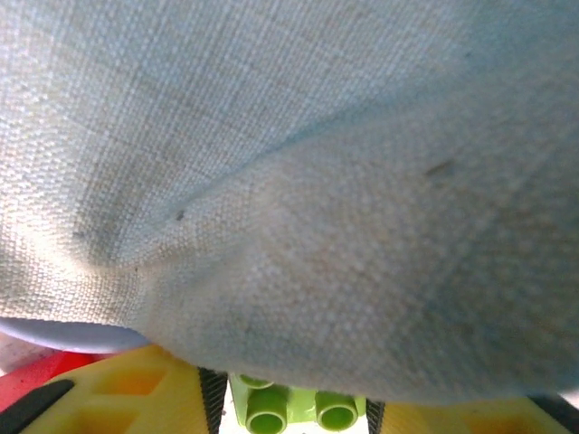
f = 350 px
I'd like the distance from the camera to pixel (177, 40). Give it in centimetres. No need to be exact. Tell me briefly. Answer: That's 5 cm.
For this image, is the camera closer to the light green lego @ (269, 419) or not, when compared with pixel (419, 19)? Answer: No
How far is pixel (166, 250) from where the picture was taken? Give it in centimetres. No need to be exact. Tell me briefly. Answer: 6 cm from the camera.
